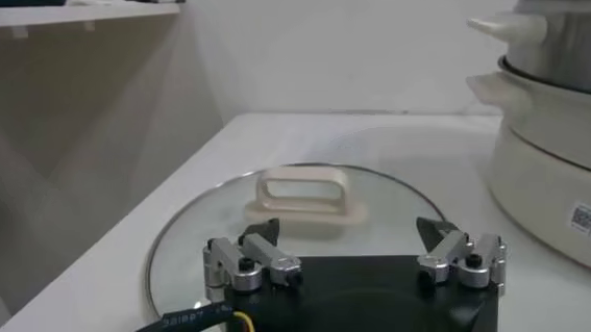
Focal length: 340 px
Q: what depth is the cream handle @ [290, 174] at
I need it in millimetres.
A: about 310 millimetres
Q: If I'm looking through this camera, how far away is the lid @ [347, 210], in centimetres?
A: about 31.5 centimetres
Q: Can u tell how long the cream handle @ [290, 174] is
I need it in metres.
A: about 0.088 metres
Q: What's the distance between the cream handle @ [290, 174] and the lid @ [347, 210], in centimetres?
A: about 6.2 centimetres
